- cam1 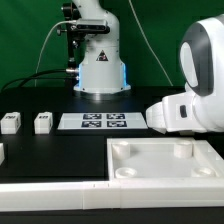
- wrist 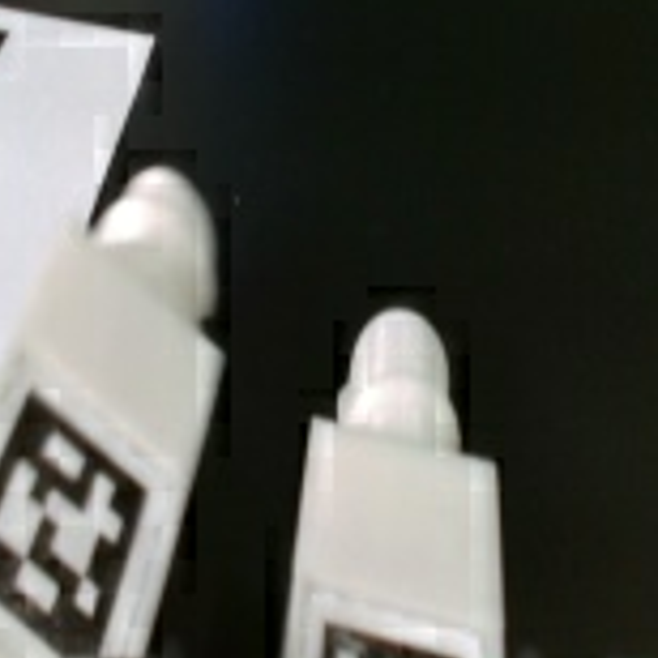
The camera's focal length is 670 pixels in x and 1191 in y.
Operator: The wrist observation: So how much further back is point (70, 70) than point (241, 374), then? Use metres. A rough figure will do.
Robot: 0.05m
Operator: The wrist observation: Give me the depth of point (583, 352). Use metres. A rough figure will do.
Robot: 0.17m
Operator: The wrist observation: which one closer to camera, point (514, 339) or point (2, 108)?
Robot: Point (514, 339)
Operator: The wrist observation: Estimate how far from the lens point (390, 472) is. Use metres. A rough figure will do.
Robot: 0.11m
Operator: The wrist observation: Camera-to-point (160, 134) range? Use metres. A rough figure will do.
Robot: 0.20m
